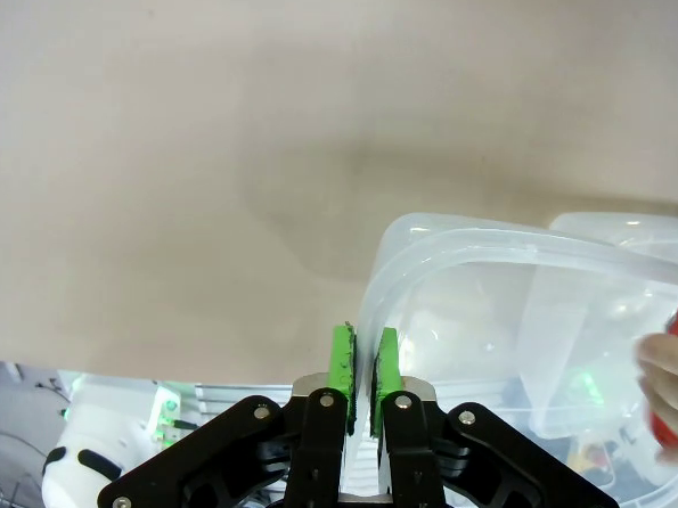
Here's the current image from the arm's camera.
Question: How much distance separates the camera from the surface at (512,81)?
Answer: approx. 28.4 cm

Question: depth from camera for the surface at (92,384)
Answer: approx. 49.2 cm

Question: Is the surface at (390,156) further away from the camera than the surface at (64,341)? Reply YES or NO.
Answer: NO

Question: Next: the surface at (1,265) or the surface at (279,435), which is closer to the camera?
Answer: the surface at (279,435)

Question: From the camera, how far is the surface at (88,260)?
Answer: approx. 32.0 cm

